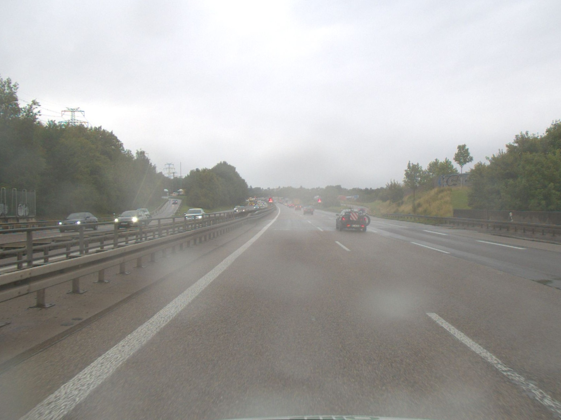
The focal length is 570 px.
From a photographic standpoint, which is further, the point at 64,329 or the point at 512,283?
the point at 512,283

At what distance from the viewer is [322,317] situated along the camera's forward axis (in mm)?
8044

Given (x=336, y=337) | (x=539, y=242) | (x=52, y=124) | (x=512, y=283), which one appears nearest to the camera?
(x=336, y=337)

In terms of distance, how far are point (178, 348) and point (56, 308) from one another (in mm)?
2784

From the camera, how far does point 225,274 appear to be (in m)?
13.2

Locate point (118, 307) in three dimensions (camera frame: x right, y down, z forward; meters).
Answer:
(-2.45, 1.40, 8.70)

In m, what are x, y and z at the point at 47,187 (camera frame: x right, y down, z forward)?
(-26.63, -2.44, 66.00)

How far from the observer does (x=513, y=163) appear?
51.7m

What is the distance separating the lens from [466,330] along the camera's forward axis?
714 cm

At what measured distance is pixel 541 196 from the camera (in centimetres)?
4331

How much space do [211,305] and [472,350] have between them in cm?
433

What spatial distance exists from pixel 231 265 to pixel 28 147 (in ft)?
163

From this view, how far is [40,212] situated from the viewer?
2577 inches

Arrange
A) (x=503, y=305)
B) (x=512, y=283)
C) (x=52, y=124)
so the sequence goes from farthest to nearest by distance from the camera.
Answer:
(x=52, y=124)
(x=512, y=283)
(x=503, y=305)

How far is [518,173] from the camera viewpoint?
49.5 metres

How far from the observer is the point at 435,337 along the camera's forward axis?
681cm

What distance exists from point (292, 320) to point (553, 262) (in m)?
11.8

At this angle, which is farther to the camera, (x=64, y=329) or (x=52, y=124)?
(x=52, y=124)

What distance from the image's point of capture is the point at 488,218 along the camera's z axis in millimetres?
43931

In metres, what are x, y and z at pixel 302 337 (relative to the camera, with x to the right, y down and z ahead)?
(0.26, 1.46, 6.81)

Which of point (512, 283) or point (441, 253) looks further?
point (441, 253)

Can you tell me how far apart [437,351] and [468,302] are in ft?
11.8

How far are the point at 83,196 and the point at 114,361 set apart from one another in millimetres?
74830
